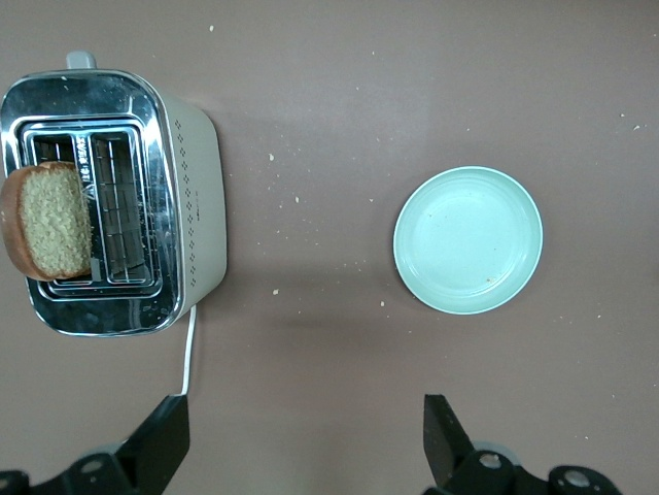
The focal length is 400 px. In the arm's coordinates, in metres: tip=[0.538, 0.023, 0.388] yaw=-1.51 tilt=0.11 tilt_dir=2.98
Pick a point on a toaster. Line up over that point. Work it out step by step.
Toaster: at (142, 149)
Spot straight below the gripper: (331, 243)
Gap right in the picture ~ -0.163 m
Gap up in the picture ~ 0.118 m
Picture right, in the arm's axes = (cos(yaw), sin(yaw)) = (cos(-1.51), sin(-1.51)) = (0.061, -0.998)
Picture up, in the arm's axes = (-sin(yaw), cos(yaw)) = (0.998, 0.061)
Move = gap right * picture right + gap up * picture up = -0.163 * (0.061, -0.998) + 0.118 * (0.998, 0.061) = (0.108, 0.170) m
Target = tip + move = (0.538, 0.023) + (0.108, 0.170) = (0.646, 0.193) m
Length of the move = sqrt(0.108**2 + 0.170**2) = 0.201 m
Lined up already (within 0.02 m)? 0.201 >= 0.02, so no
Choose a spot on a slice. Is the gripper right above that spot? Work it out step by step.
Slice: at (44, 213)
Spot straight below the gripper: (331, 243)
Gap right in the picture ~ -0.243 m
Gap up in the picture ~ 0.064 m
Picture right, in the arm's axes = (cos(yaw), sin(yaw)) = (cos(-1.51), sin(-1.51)) = (0.061, -0.998)
Picture up, in the arm's axes = (-sin(yaw), cos(yaw)) = (0.998, 0.061)
Move = gap right * picture right + gap up * picture up = -0.243 * (0.061, -0.998) + 0.064 * (0.998, 0.061) = (0.049, 0.246) m
Target = tip + move = (0.538, 0.023) + (0.049, 0.246) = (0.587, 0.269) m
Length of the move = sqrt(0.049**2 + 0.246**2) = 0.251 m
Lined up (within 0.02 m)? 0.251 >= 0.02, so no
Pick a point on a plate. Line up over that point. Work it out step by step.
Plate: at (467, 234)
Spot straight below the gripper: (331, 243)
Gap right in the picture ~ 0.184 m
Gap up in the picture ~ 0.010 m
Picture right, in the arm's axes = (cos(yaw), sin(yaw)) = (cos(-1.51), sin(-1.51)) = (0.061, -0.998)
Picture up, in the arm's axes = (-sin(yaw), cos(yaw)) = (0.998, 0.061)
Move = gap right * picture right + gap up * picture up = 0.184 * (0.061, -0.998) + 0.010 * (0.998, 0.061) = (0.021, -0.183) m
Target = tip + move = (0.538, 0.023) + (0.021, -0.183) = (0.559, -0.160) m
Length of the move = sqrt(0.021**2 + (-0.183)**2) = 0.184 m
Lined up already (within 0.02 m)? 0.184 >= 0.02, so no
